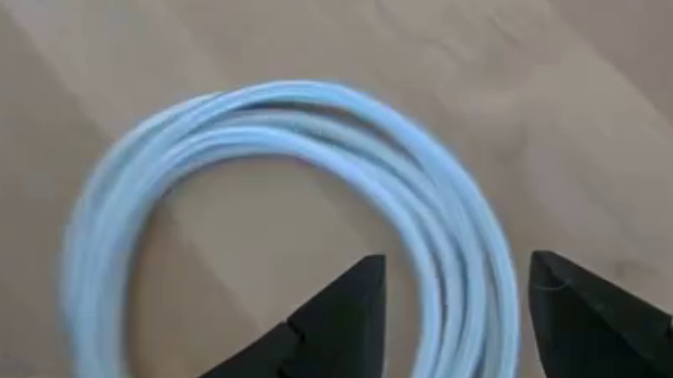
depth from camera for the coil at (287, 220)
0.187 m
Nearer to camera: the spot at (102, 87), or the spot at (413, 132)?
the spot at (413, 132)
Which has the larger distance to the camera, the spot at (94, 129) or the spot at (585, 142)?
the spot at (94, 129)
